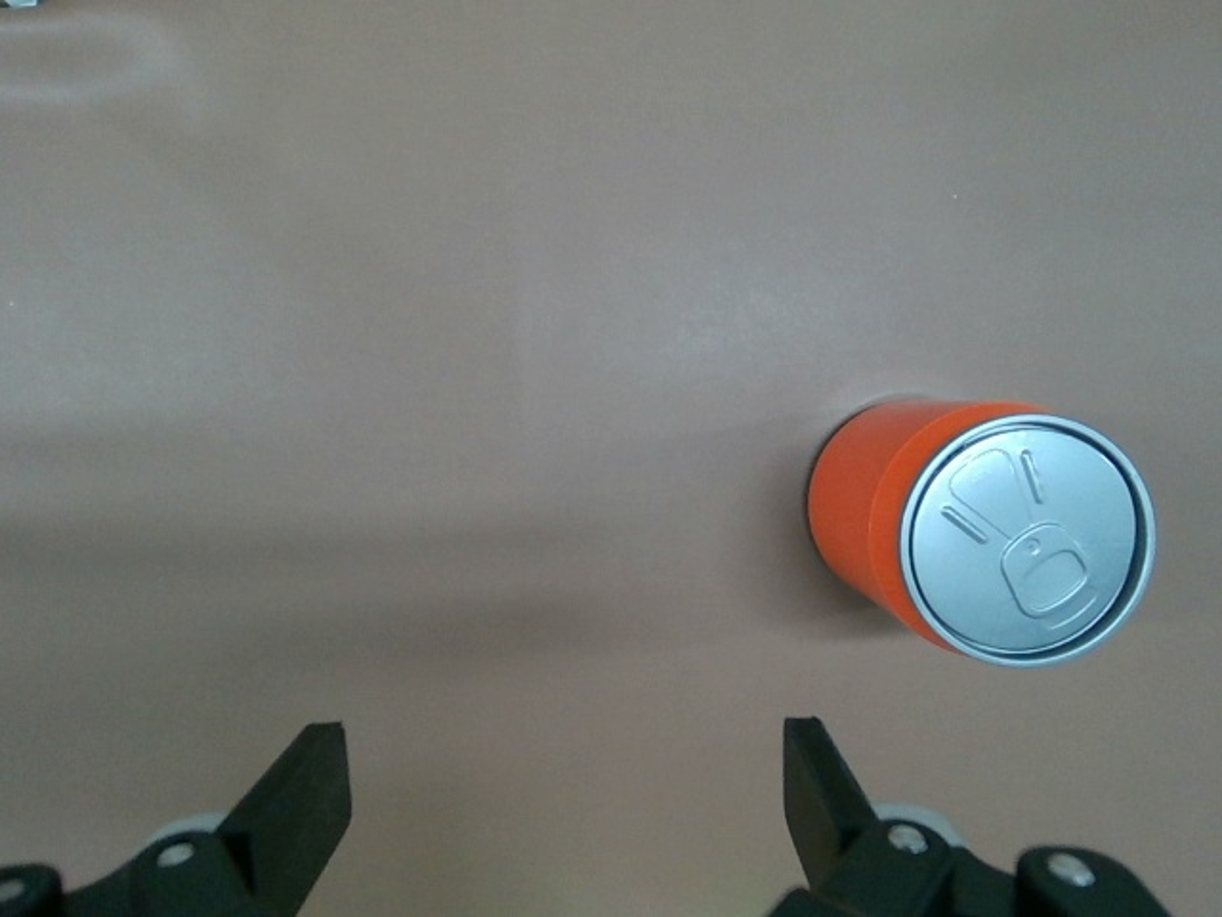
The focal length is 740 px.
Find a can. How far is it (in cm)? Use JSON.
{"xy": [990, 520], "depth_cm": 47.0}
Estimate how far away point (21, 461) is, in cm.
67.7
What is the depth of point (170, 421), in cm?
67.3
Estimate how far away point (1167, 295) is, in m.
0.652
